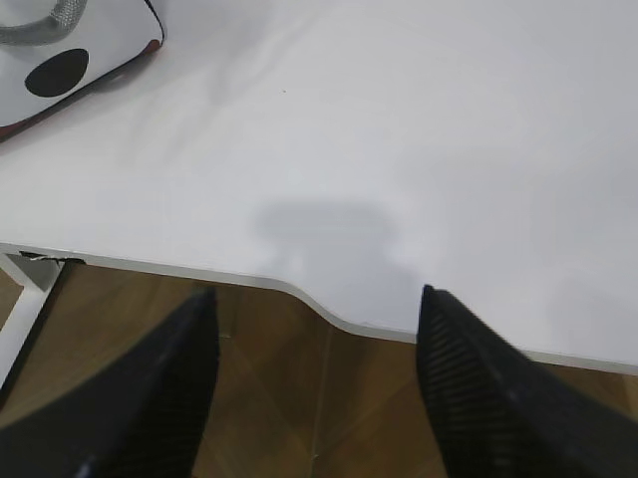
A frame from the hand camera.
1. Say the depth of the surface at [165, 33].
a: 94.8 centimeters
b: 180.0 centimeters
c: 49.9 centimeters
c
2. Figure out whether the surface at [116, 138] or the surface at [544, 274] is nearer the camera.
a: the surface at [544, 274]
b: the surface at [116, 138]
a
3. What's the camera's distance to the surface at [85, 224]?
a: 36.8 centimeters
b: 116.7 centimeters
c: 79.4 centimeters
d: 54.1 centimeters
a
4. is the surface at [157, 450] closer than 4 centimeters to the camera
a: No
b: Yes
a
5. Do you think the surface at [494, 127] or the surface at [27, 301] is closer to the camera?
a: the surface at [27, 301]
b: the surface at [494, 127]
b
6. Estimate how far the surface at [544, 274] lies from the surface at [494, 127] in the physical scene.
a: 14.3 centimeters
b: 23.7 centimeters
a
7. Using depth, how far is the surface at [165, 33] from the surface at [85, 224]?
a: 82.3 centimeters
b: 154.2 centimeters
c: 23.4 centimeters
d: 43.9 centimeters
c
